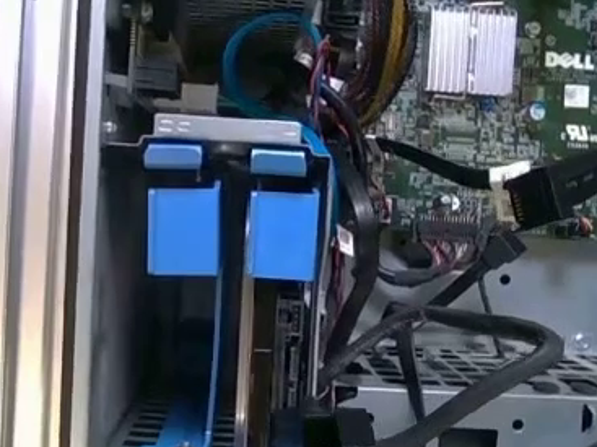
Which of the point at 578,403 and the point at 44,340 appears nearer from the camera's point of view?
the point at 578,403

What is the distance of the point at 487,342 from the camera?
13.99 inches

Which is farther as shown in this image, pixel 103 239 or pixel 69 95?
pixel 69 95

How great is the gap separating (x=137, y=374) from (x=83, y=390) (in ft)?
0.33

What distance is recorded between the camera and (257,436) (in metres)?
0.20

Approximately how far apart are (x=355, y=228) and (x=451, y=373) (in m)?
0.10

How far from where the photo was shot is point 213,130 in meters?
0.19

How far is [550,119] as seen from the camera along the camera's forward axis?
13.33 inches

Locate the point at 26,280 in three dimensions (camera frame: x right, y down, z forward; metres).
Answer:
(-0.146, 0.031, 0.337)

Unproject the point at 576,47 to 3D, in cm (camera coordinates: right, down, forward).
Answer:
(14.3, -9.0, 33.9)

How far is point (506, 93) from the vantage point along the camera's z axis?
0.33 metres

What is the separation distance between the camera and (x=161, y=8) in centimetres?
21.5

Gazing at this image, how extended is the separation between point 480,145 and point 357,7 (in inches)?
3.70

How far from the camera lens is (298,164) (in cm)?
18.8

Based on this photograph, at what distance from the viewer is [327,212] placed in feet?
0.64

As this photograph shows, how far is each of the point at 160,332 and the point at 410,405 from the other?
137 mm

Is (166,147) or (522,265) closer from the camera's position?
(166,147)
